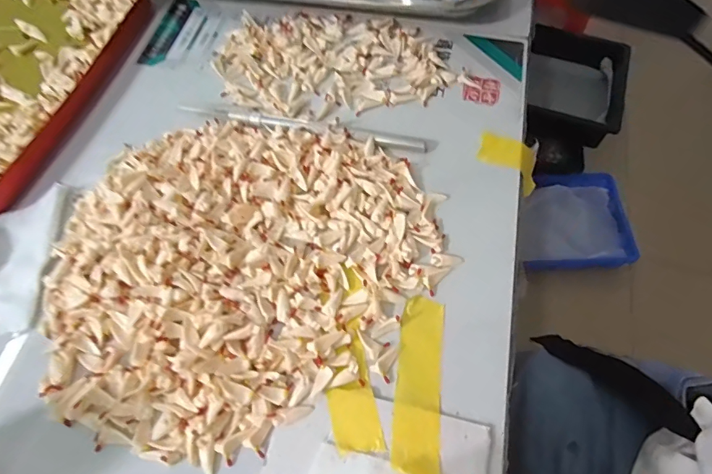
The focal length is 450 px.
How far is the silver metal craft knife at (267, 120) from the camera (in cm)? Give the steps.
Edges: (180, 106), (429, 148)
Physical span across the line of sight: about 14.7 cm
Span in pixels = sqrt((429 - 180)^2 + (148 - 106)^2) = 253 px
Distance from the camera = focal length * physical span / span in pixels = 450 * 14.7 / 253 = 26.1 cm
